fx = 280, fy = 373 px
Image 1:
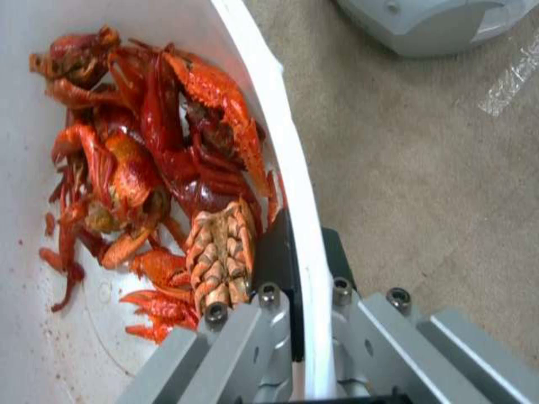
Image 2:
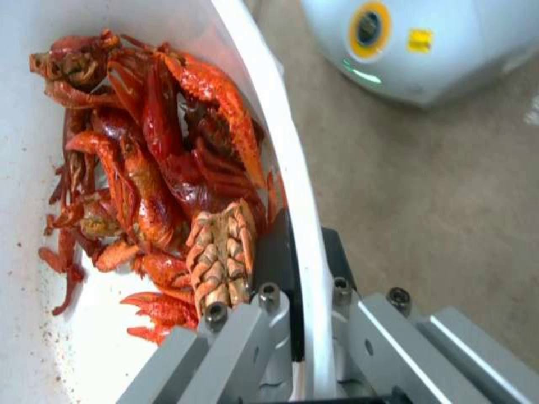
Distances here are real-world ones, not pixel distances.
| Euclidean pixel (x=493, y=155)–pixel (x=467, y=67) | 23.6 centimeters |
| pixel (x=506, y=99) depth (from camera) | 64.9 centimeters |
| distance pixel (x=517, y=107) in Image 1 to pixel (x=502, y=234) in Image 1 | 21.3 centimeters |
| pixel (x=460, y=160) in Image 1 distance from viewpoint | 62.9 centimeters |
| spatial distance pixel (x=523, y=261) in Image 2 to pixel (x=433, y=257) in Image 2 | 18.3 centimeters |
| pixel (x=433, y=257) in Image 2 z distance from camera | 73.0 centimeters |
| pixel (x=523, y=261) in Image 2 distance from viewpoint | 64.3 centimeters |
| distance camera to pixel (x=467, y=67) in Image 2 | 53.3 centimeters |
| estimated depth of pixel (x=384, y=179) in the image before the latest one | 68.1 centimeters |
